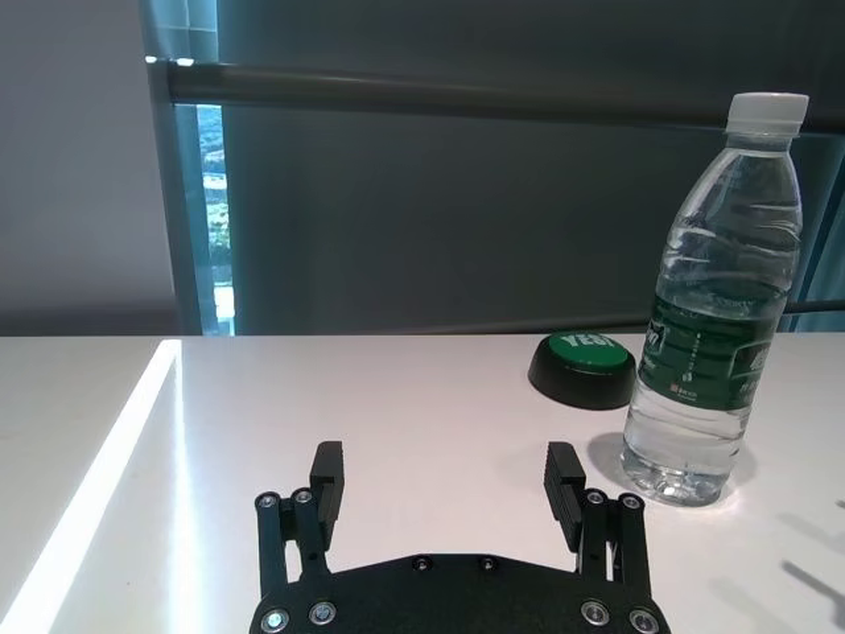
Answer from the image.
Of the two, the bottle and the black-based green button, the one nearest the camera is the bottle.
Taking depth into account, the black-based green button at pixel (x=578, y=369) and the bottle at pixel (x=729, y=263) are 165 millimetres apart.
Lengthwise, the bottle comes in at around 224 millimetres.
